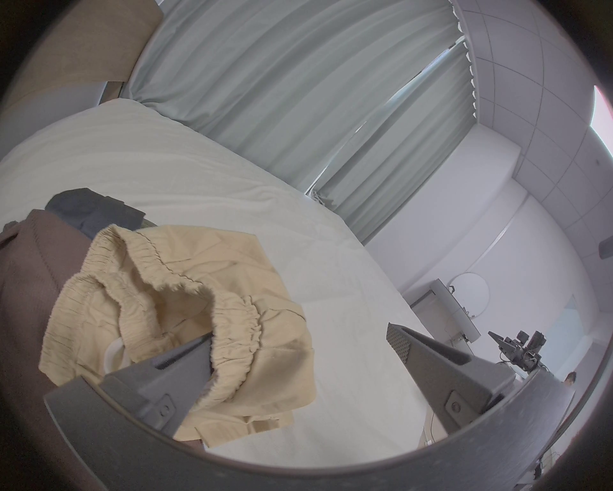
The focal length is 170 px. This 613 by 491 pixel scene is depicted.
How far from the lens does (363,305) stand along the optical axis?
1.774ft

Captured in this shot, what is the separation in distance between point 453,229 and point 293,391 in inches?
98.47

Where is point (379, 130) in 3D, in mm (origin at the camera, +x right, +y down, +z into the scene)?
(610, -961, 1134)

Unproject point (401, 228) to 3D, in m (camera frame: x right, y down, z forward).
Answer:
(1.284, -0.242, 2.046)

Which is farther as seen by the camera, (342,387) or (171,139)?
(171,139)

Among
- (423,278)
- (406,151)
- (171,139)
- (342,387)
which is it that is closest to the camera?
(342,387)

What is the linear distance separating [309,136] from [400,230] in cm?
170.9

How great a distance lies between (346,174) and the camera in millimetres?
1348

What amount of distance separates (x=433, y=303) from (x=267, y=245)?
2.707 m

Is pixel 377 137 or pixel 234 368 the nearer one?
pixel 234 368

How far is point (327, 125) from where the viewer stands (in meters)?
0.997

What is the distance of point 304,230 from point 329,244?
165mm

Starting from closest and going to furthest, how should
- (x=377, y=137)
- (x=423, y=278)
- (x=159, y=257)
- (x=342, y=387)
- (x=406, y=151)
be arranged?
(x=159, y=257) → (x=342, y=387) → (x=377, y=137) → (x=406, y=151) → (x=423, y=278)

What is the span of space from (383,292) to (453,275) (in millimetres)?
1931

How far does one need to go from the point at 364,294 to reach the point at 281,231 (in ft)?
1.319

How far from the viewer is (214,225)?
32.4 centimetres

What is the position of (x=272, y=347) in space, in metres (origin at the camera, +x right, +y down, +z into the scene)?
(-0.021, 0.062, 0.091)

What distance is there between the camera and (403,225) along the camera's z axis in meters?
2.036

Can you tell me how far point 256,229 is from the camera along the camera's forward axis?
43.1cm

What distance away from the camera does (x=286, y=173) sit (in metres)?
1.182

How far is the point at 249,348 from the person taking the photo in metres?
0.080

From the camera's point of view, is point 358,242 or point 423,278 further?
point 423,278

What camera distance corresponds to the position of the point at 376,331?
1.542 ft
